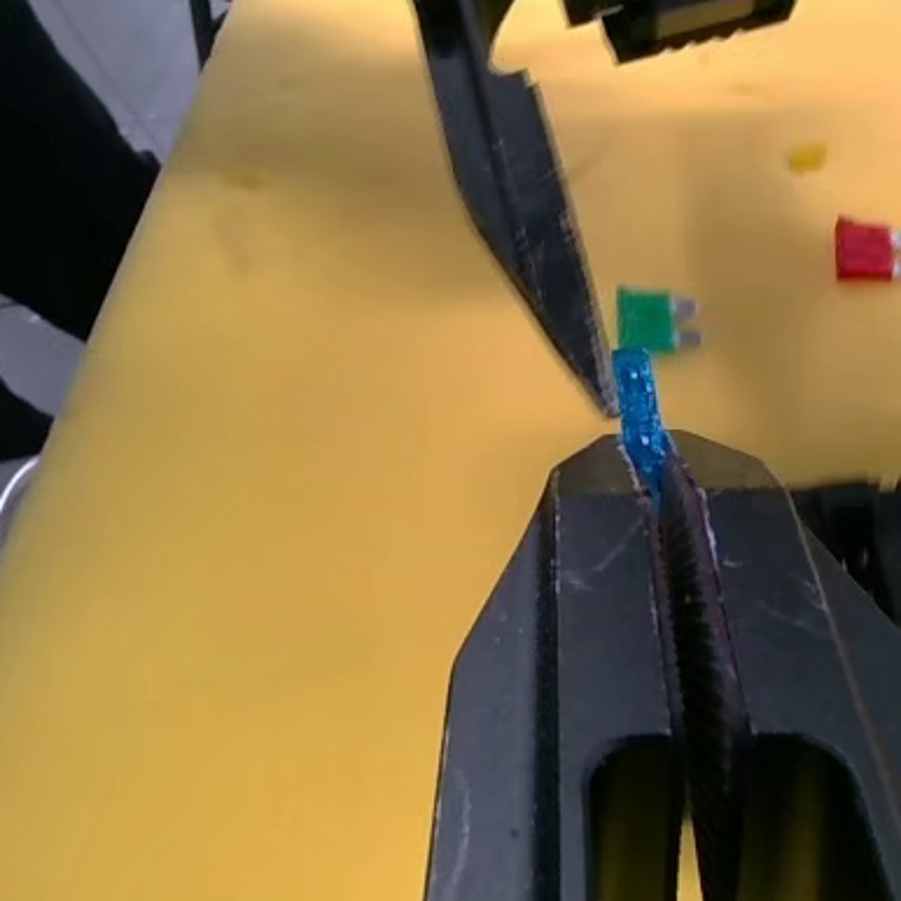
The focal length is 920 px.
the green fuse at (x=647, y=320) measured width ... 1.7 cm
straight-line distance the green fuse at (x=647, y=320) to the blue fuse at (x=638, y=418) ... 11.7 cm
